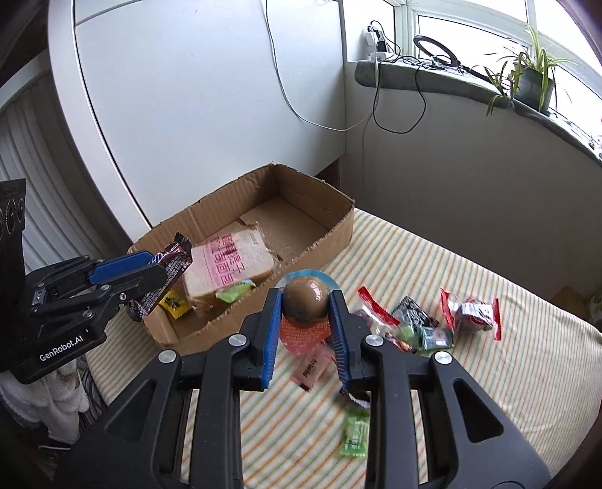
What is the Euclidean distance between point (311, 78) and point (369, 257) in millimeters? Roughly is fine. about 449 millimeters
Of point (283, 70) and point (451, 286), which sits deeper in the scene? point (283, 70)
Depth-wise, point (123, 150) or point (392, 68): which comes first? point (123, 150)
